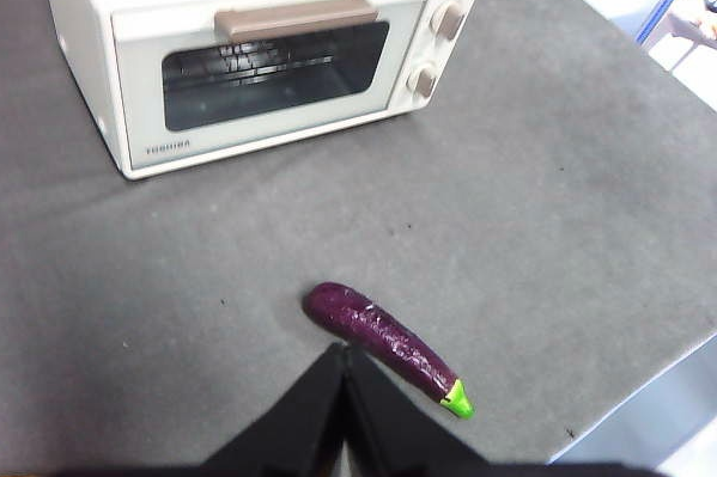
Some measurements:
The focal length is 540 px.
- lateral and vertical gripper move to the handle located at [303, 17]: left: 3 cm and up: 9 cm
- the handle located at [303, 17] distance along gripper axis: 35 cm
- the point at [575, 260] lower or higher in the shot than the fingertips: higher
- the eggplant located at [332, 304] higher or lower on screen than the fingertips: higher
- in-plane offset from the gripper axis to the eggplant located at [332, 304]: left: 1 cm and down: 14 cm
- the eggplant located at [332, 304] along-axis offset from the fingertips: 32 cm
